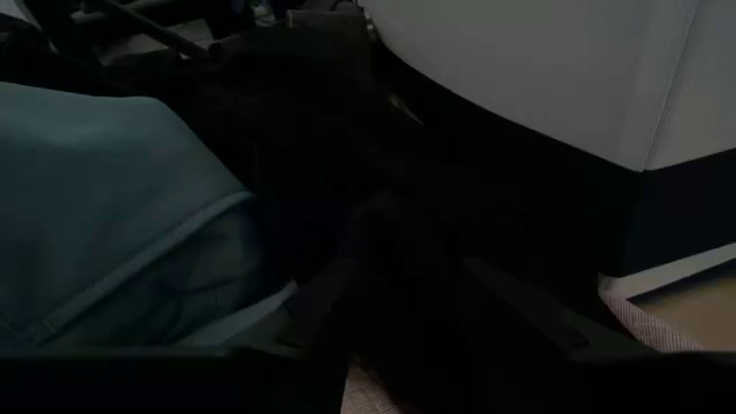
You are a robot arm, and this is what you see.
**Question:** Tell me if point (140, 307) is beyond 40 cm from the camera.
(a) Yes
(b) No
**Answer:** (b)

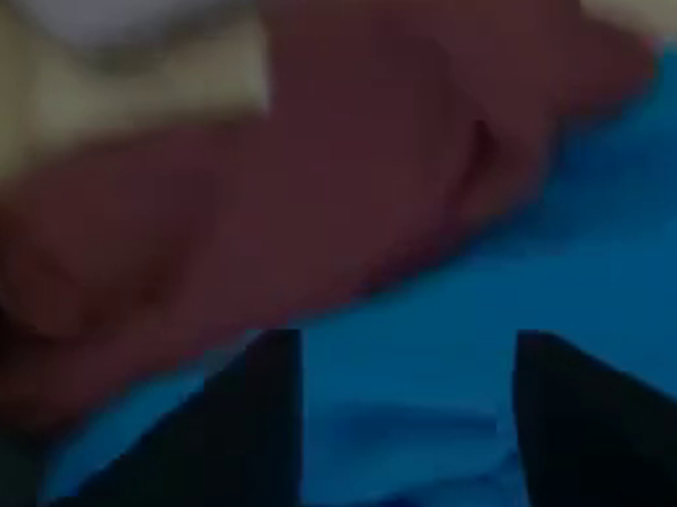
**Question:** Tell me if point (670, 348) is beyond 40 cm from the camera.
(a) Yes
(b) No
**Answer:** (b)

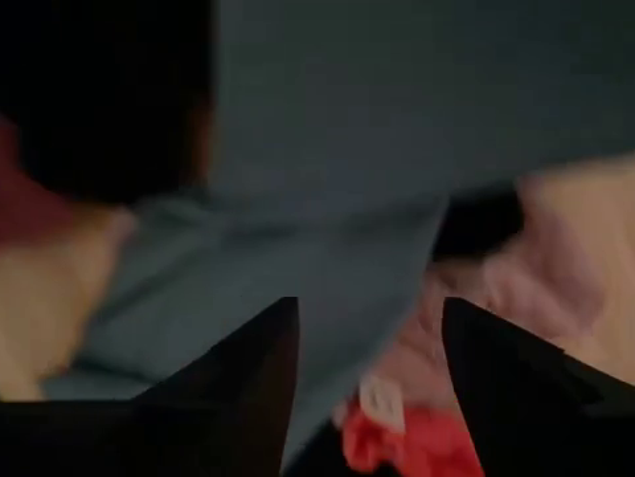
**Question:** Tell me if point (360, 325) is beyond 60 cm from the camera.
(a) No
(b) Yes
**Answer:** (a)

